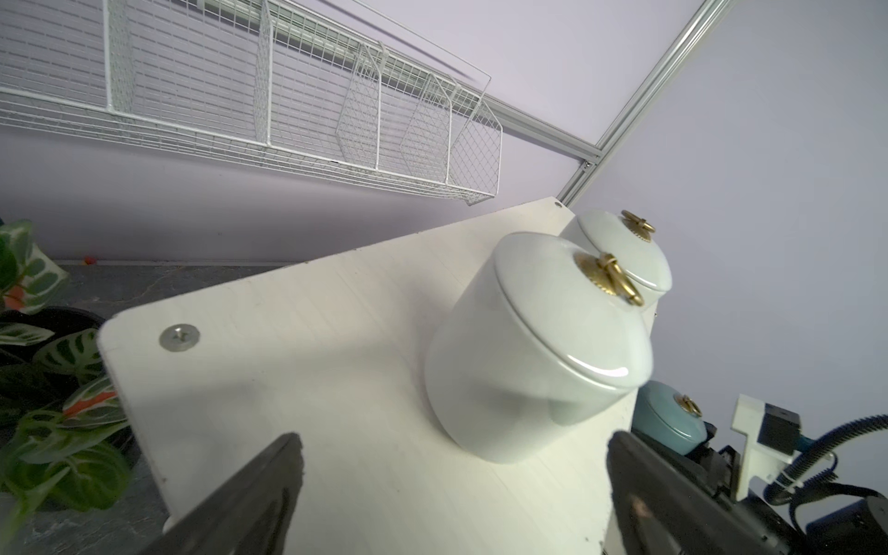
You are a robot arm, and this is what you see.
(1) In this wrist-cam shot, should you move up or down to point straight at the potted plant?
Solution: down
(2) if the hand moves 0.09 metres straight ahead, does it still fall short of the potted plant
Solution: no
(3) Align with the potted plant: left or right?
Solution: left
